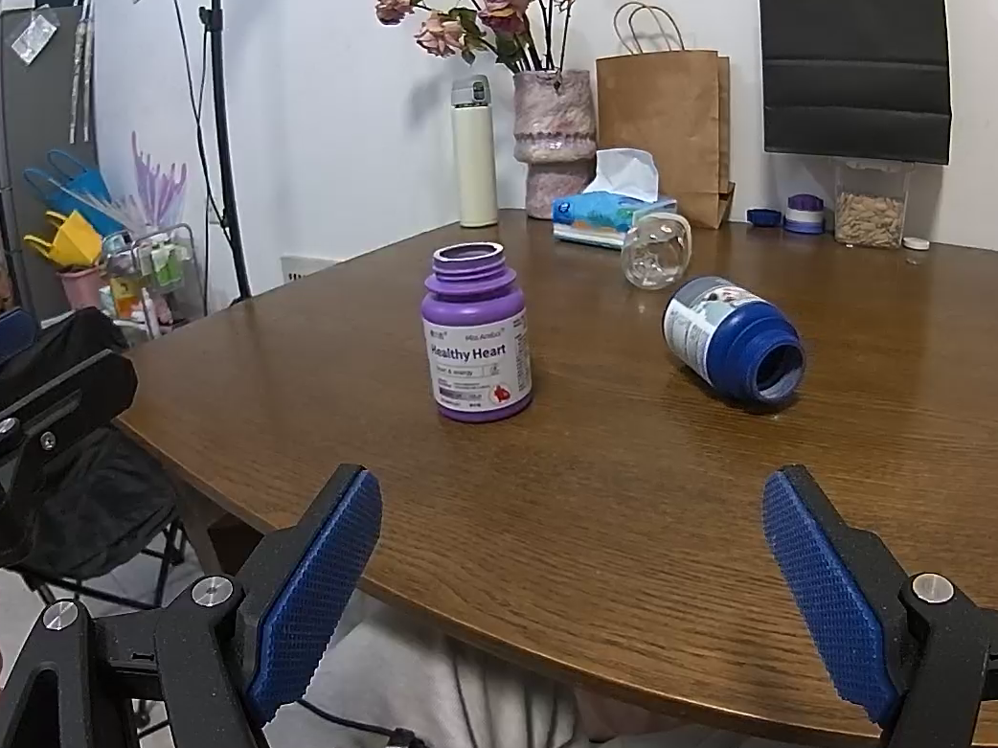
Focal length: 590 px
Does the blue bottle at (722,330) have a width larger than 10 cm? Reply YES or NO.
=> NO
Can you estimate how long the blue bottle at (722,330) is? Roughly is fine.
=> 10 cm
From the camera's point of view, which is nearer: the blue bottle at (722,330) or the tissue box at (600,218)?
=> The blue bottle
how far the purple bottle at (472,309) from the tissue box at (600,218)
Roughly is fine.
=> 43 cm
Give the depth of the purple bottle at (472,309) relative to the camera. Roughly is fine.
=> 33 cm
